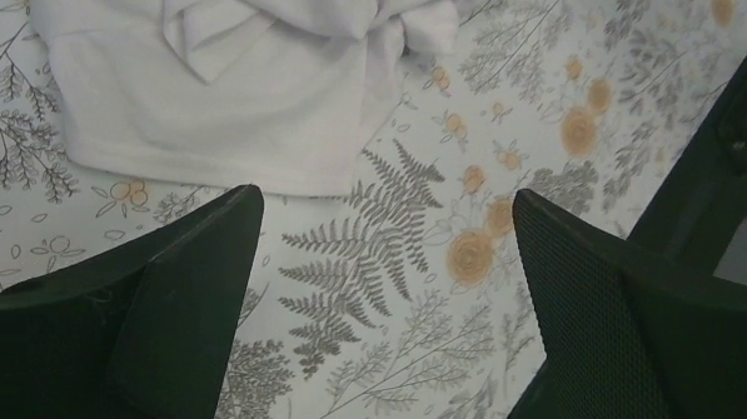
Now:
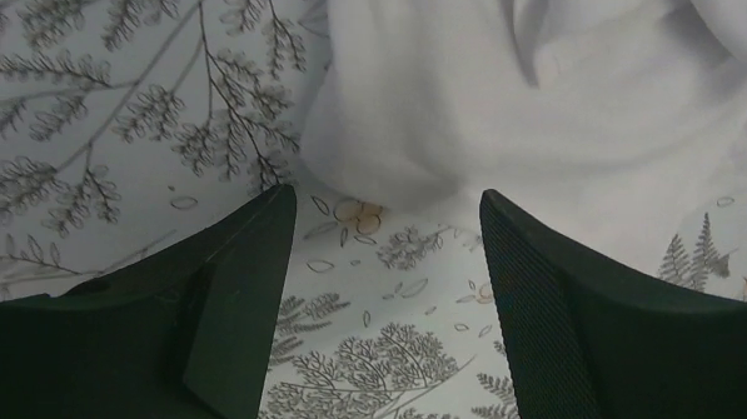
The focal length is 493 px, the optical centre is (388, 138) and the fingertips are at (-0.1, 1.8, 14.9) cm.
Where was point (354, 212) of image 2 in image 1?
[125, 191]
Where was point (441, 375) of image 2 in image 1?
[248, 305]
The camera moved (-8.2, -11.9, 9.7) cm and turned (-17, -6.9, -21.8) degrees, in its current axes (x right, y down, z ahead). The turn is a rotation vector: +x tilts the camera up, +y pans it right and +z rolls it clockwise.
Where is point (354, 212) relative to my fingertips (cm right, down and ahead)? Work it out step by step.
Same point in image 1: (125, 191)
Lens distortion: small
Corrected for the turn = (125, 191) rotated by (17, 6.9, 21.8) degrees = (214, -42)
Parallax in y = -42 - 212 = -254 px
Pixels from centre = -42 - 138 = -180 px
Depth = (focal length * move down - pixels from centre * move ahead) / parallax = (493 * (-11.9) - (-180) * 9.7) / (-254) = (-5866.7 - (-1746)) / (-254) = -4120.7 / (-254) = 16.2 cm
Right of the camera = (x - centre x) * depth / focal length = (354 - 388) * 16.2 / 493 = -1.1 cm
Down from the camera = (y - centre y) * depth / focal length = (212 - 138) * 16.2 / 493 = 2.4 cm
Offset = (right, down, depth) - fingertips = (-1.1, 2.4, 16.2) - (-0.1, 1.8, 14.9) = (-1.0, 0.6, 1.3) cm
Would closing now pinch that exact spot? maybe
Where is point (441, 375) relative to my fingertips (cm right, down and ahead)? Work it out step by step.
Same point in image 1: (248, 305)
Lens distortion: small
Corrected for the turn = (248, 305) rotated by (17, 6.9, 21.8) degrees = (292, 105)
Parallax in y = 105 - 375 = -270 px
Pixels from centre = 105 - 138 = -33 px
Depth = (focal length * move down - pixels from centre * move ahead) / parallax = (493 * (-11.9) - (-33) * 9.7) / (-270) = (-5866.7 - (-320.1)) / (-270) = -5546.6 / (-270) = 20.5 cm
Right of the camera = (x - centre x) * depth / focal length = (441 - 388) * 20.5 / 493 = 2.2 cm
Down from the camera = (y - centre y) * depth / focal length = (375 - 138) * 20.5 / 493 = 9.9 cm
Offset = (right, down, depth) - fingertips = (2.2, 9.9, 20.5) - (-0.1, 1.8, 14.9) = (2.3, 8.1, 5.6) cm
Would closing now pinch that exact spot? no
